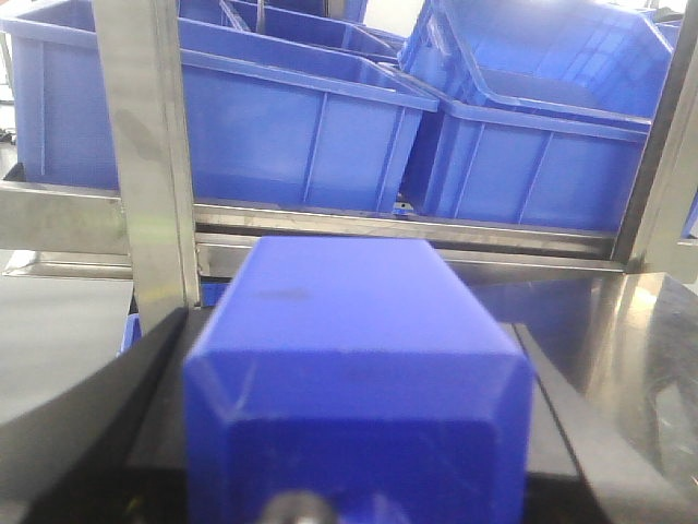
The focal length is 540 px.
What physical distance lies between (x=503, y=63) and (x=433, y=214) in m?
0.417

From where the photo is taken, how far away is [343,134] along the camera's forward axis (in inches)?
24.98

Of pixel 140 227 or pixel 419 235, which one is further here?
pixel 419 235

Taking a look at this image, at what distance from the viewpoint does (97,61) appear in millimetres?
529

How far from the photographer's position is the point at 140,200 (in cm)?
50.5

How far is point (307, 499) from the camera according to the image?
67 mm

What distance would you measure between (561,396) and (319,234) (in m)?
0.547

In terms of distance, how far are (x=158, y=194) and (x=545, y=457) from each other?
479 millimetres

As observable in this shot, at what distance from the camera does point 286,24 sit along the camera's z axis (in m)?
1.258

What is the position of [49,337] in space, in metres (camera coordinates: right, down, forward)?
(-0.858, 0.305, 1.640)

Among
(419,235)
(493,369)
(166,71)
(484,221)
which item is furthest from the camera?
(484,221)

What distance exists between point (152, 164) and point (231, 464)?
467mm

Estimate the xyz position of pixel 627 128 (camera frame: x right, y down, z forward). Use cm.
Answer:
(37.3, -13.8, 69.1)

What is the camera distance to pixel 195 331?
0.361 ft

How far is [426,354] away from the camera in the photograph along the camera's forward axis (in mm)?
70

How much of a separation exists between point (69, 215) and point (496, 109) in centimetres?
48.4

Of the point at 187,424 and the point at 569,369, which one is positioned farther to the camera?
the point at 569,369

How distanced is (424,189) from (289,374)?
65.1cm

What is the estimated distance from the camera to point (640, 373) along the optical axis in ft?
1.695

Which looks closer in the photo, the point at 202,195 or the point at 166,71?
the point at 166,71

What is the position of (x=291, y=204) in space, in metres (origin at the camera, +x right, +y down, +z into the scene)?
(-0.051, -0.038, 0.641)

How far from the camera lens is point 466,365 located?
0.069 metres

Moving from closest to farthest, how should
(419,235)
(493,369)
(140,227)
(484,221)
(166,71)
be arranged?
(493,369), (166,71), (140,227), (419,235), (484,221)
